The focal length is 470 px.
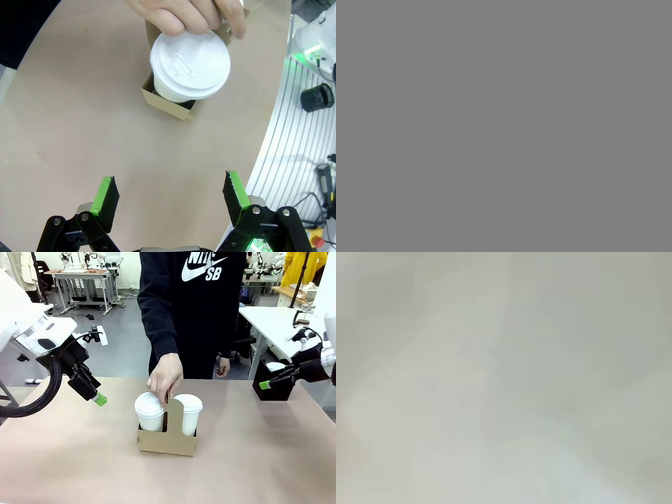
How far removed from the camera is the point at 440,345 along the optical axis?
1.318ft

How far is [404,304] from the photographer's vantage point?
428mm

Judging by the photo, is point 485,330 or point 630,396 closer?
point 630,396

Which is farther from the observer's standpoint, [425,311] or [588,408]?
[425,311]

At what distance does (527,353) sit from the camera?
38.5cm

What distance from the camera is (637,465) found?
33.0 centimetres

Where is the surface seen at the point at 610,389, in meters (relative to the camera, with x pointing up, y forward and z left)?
(-0.009, 0.360, -0.083)

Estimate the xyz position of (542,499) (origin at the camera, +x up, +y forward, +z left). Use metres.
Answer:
(-0.087, 0.330, -0.026)

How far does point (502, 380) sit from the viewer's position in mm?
377

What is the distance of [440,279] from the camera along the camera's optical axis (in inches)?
17.11

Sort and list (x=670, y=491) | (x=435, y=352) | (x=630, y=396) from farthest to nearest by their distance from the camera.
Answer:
(x=435, y=352), (x=630, y=396), (x=670, y=491)

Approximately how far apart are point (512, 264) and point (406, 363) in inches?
5.24

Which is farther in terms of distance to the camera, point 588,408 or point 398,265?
point 398,265

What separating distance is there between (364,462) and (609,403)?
0.653 ft

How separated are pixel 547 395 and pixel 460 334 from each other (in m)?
0.095

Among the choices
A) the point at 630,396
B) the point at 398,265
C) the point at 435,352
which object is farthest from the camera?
the point at 398,265

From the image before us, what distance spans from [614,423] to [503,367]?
10.0cm

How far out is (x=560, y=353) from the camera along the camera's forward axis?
38.1 centimetres

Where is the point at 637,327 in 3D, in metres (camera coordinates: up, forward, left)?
(0.043, 0.381, -0.111)

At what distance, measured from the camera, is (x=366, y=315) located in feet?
1.411

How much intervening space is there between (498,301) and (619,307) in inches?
4.17

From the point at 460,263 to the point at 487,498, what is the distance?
0.224 metres

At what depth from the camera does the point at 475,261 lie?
0.438 meters
